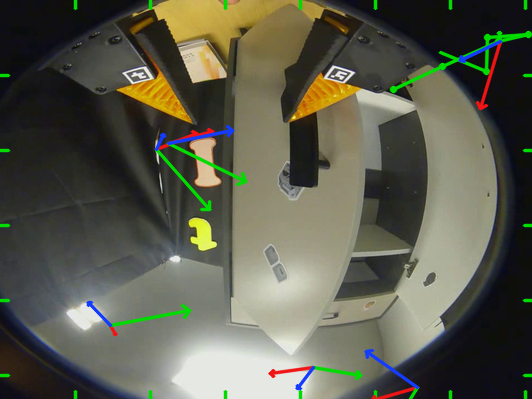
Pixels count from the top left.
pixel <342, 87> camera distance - 0.082 m
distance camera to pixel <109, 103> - 0.461 m
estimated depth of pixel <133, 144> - 0.686 m
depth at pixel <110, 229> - 0.597 m
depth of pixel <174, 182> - 0.938 m
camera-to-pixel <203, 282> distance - 1.118 m
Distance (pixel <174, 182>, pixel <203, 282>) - 0.839 m
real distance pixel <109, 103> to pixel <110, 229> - 0.711 m
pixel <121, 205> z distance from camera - 0.653 m
